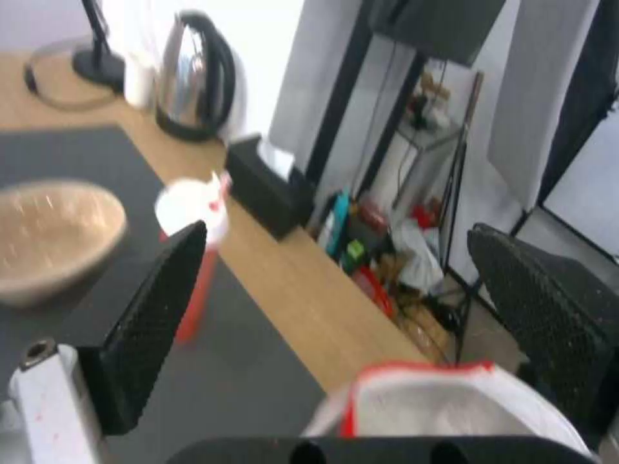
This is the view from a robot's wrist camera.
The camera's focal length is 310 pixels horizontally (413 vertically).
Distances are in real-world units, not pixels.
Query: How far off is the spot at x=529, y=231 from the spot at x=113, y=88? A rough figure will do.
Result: About 277 centimetres apart.
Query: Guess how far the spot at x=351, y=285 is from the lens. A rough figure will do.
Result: It's roughly 77 centimetres from the lens.
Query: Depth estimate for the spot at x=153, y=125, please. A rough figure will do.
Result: It's roughly 84 centimetres from the lens.
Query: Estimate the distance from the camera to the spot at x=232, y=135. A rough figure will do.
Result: The camera is 91 centimetres from the spot at x=232, y=135.
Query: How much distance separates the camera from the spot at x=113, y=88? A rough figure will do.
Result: The depth is 87 centimetres.
